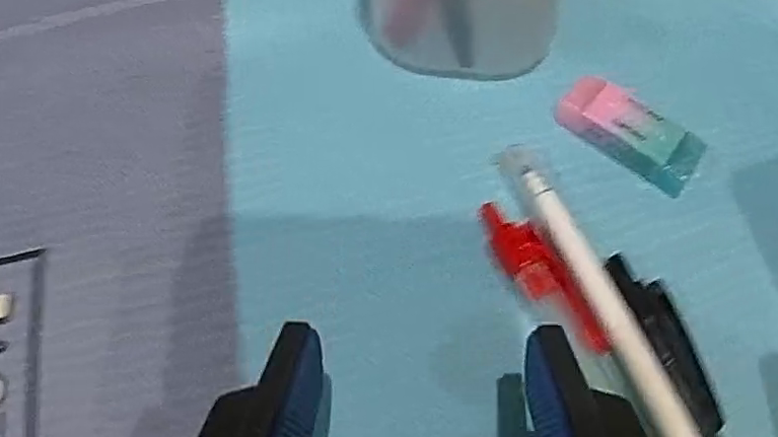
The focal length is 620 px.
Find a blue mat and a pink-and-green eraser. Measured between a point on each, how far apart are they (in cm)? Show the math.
Blue mat: at (326, 152), depth ~ 19.0 cm
Pink-and-green eraser: at (631, 133), depth ~ 18.7 cm
Difference in the image plane ~ 9.5 cm
Depth difference = 19.0 - 18.7 = 0.3 cm
Distance = sqrt(difference in the image plane**2 + depth difference**2) = sqrt(9.5**2 + 0.3**2) = 9.5 cm
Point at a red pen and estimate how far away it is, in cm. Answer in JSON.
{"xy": [535, 268], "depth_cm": 16.5}
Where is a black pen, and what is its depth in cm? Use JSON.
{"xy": [666, 353], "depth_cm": 15.0}
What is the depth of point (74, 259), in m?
0.163
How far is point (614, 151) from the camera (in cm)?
19.2
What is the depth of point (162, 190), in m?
0.179
